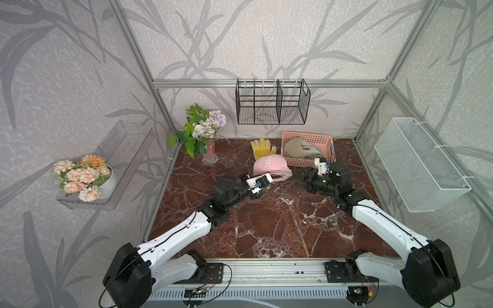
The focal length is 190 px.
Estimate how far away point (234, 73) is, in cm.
94.1
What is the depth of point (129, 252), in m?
0.417
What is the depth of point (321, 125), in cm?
121.0
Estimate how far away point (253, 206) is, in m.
0.939
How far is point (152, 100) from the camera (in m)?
1.001
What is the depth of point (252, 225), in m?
0.878
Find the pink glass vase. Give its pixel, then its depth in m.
(210, 159), 1.086 m
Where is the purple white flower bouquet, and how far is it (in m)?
(202, 126), 0.852 m
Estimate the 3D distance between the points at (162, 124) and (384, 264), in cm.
118.9
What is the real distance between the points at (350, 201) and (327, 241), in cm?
34.4
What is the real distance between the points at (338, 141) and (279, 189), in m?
0.538
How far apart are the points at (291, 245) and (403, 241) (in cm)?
46.8
